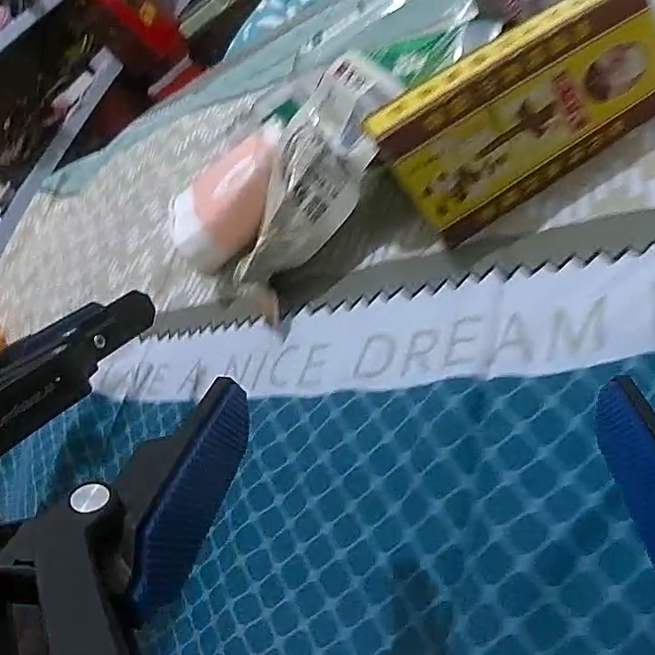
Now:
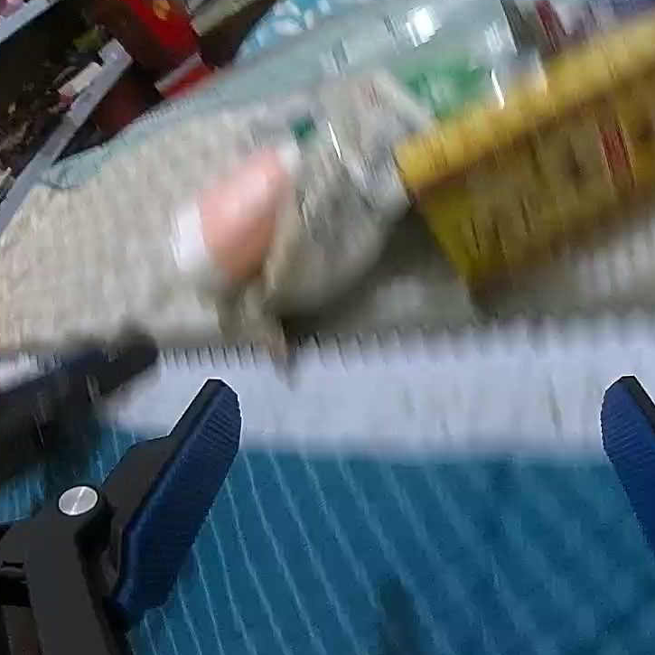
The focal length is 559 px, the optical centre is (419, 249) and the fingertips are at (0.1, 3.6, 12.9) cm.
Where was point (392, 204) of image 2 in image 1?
[368, 172]
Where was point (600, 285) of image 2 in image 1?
[563, 227]
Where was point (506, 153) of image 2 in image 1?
[466, 113]
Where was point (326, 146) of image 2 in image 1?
[308, 126]
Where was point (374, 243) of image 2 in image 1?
[355, 209]
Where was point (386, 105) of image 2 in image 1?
[361, 83]
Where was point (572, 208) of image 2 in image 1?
[534, 160]
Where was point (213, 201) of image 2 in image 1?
[206, 187]
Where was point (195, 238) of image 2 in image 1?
[191, 222]
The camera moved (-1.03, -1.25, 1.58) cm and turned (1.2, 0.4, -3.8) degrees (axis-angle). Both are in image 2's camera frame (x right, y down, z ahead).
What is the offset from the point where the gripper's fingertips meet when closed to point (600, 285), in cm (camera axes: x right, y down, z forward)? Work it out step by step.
Match in image 1: (563, 227)
Lens distortion: too large to triangulate
Depth ~ 18.4 cm
Right of the camera ~ 6.2 cm
Down from the camera ~ 1.2 cm
From the fingertips = (right, down, depth) - fingertips = (6.2, 1.2, 18.4) - (0.1, 3.6, 12.9) = (6.1, -2.4, 5.5) cm
Would the fingertips close on that exact spot? no
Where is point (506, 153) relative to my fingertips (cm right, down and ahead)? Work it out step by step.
Match in image 1: (466, 113)
Lens distortion: small
Without the rotation = (466, 113) rotated by (-1.2, -0.4, 3.8) degrees = (470, 129)
Disparity in x = 470 - 506 = -36 px
Pixels from centre = 470 - 419 = 51 px
Depth = (focal length * move right - pixels from centre * move ahead) / disparity = (559 * (-1.03) - 51 * 1.58) / (-36) = (-575.77 - 80.58) / (-36) = -656.35 / (-36) = 18.2 cm
Right of the camera = (x - centre x) * depth / focal length = (506 - 419) * 18.2 / 559 = 2.8 cm
Down from the camera = (y - centre y) * depth / focal length = (153 - 249) * 18.2 / 559 = -3.1 cm
From the fingertips = (right, down, depth) - fingertips = (2.8, -3.1, 18.2) - (0.1, 3.6, 12.9) = (2.7, -6.7, 5.3) cm
Would the fingertips close on that exact spot? no
